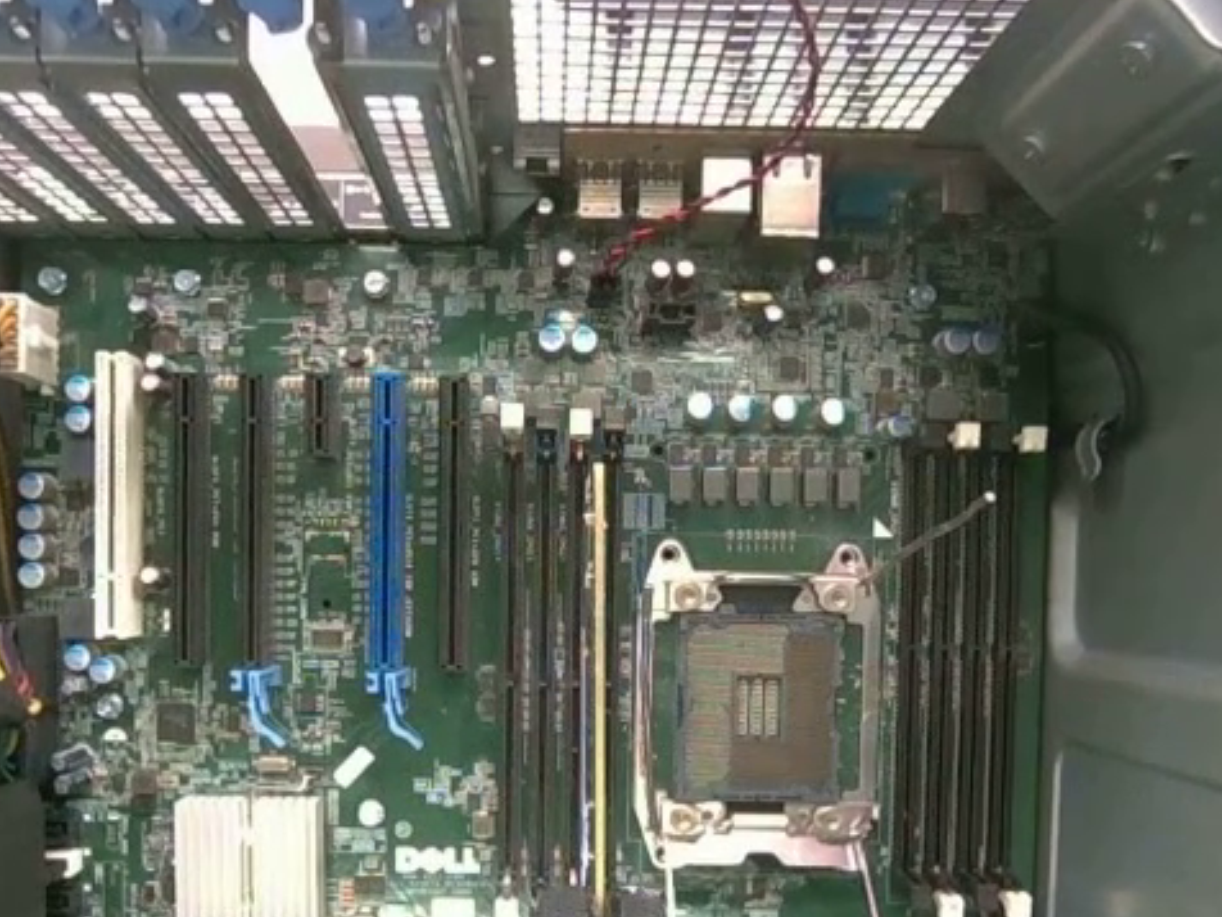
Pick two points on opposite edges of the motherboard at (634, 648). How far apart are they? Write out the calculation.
Physical size ≈ 30.5 cm
Edge pixels: (64, 678), (1041, 628)
Size in pixels = √((1041 − 64)² + (678 − 628)²) = 978 px
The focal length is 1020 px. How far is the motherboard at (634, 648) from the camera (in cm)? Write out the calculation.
Distance from the camera = focal length × physical size / size in pixels = 1020 × 30.5 / 978 = 31.8 cm
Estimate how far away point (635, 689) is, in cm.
31.7
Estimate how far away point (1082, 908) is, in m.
0.300
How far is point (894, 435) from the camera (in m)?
0.314
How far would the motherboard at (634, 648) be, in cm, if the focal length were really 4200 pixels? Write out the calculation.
Distance from the camera = focal length × physical size / size in pixels = 4200 × 30.5 / 978 = 131.0 cm
